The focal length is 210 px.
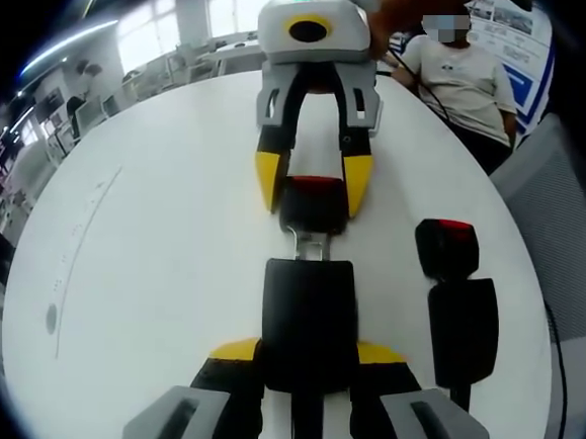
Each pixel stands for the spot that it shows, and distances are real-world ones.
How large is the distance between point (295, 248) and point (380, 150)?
17.1 cm

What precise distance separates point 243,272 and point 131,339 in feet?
0.368

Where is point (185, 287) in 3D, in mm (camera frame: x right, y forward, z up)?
(-81, 140, -49)

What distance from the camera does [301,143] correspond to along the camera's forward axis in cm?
24.5

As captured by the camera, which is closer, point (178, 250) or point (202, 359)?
point (202, 359)

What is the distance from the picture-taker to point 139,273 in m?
0.147

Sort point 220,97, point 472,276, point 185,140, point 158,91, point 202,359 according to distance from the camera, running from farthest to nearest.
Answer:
point 158,91 > point 220,97 > point 185,140 > point 472,276 > point 202,359

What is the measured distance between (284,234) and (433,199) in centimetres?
15.8

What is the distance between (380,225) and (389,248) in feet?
0.075

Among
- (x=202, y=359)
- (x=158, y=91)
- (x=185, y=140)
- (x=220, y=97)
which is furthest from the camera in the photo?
(x=158, y=91)

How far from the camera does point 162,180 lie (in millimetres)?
219

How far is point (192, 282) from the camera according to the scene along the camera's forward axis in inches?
5.61

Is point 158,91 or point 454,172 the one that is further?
point 158,91

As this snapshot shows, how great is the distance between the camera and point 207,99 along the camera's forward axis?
1.255 feet

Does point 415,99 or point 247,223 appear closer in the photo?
point 247,223

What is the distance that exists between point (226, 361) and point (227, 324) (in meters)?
0.053

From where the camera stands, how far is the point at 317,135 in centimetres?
25.8

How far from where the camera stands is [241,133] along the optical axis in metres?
0.268

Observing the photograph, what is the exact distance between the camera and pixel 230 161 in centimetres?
22.8

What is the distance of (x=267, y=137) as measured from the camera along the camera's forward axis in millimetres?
164

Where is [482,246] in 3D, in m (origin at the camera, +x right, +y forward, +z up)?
(0.190, 0.152, -0.021)

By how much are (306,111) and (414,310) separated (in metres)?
0.301

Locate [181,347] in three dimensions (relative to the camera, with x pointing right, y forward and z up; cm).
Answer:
(-7.8, 11.2, -8.5)
